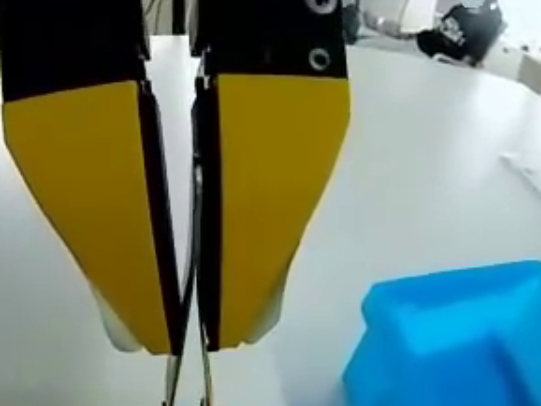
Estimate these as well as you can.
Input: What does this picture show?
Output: It shows a close-up view of a robot-style gripper above a white surface, with a blue container-like object nearby.
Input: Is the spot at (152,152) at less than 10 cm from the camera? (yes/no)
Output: Yes
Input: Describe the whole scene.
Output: A gripper with yellow and black fingers points down over a smooth white surface. A bright blue object that looks like a container sits at the lower right, partly out of the frame. Some dark and metallic-looking items are blurred in the background at the upper right.
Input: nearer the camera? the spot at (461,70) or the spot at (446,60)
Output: The spot at (461,70)
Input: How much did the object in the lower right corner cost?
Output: Can't tell from the photo.
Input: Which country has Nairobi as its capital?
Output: Nairobi is the capital of Kenya.
